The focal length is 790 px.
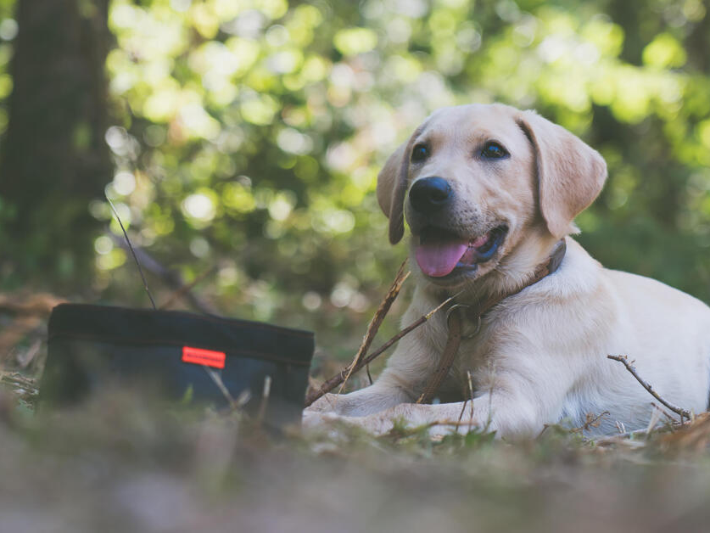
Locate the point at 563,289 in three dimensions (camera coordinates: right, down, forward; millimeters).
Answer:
(943, 105, 3574)

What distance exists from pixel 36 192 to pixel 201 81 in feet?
7.28

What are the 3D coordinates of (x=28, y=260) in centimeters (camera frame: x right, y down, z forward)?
(-275, -5, 668)

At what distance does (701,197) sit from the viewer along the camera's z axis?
13682mm

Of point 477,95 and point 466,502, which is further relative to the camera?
point 477,95

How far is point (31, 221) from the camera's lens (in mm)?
7354

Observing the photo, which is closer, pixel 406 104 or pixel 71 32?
pixel 71 32

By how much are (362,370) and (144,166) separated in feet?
14.5

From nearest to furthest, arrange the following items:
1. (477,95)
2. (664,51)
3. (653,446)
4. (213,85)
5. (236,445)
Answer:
(236,445) → (653,446) → (213,85) → (664,51) → (477,95)

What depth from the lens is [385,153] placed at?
448 inches

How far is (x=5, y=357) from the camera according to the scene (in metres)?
4.43

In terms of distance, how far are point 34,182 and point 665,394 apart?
19.9 ft

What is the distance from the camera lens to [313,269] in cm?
1064

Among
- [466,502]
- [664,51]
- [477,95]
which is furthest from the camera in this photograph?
[477,95]

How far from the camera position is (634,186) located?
11.8 metres

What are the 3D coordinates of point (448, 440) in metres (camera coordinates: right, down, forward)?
(0.29, 0.54, 2.44)

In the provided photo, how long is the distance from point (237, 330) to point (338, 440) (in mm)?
452

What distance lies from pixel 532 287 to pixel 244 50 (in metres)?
6.26

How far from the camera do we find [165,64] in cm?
928

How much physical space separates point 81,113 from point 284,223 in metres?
2.90

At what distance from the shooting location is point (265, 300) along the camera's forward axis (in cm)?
906

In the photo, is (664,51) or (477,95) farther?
(477,95)

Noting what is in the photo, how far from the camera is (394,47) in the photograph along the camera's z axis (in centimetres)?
1211
